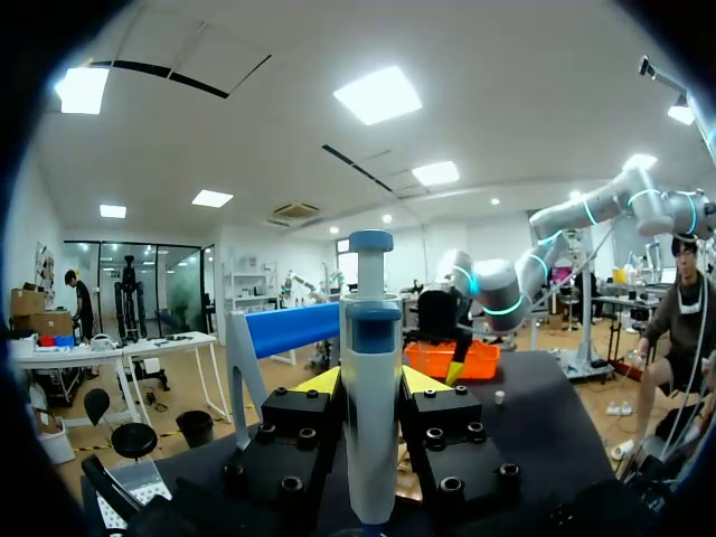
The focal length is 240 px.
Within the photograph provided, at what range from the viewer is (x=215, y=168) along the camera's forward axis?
225.5cm

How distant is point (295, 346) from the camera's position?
0.369 m

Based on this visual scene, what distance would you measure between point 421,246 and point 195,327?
19.636 feet

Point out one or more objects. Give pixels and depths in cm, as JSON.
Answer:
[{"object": "pipette", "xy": [371, 414], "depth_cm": 8.2}]

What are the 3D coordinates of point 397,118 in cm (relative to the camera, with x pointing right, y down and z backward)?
(27.0, -158.5, -192.4)

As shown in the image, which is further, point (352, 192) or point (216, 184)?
point (352, 192)

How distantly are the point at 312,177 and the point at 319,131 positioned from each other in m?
1.060

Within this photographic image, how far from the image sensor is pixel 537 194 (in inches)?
137.96

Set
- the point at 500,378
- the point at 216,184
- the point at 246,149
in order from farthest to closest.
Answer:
the point at 216,184 > the point at 246,149 > the point at 500,378

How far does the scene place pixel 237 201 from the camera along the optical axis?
3.408m

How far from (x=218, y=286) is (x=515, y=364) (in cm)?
510.9

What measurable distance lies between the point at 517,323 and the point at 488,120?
2.399m

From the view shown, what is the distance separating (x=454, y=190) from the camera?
3.728 metres

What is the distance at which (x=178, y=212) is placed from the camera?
3118 millimetres

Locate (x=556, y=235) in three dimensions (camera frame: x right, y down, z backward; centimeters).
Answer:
(60.7, -14.5, -58.9)

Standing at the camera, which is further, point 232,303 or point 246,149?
point 232,303

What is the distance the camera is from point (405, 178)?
334.8cm

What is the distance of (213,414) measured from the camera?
1.520m
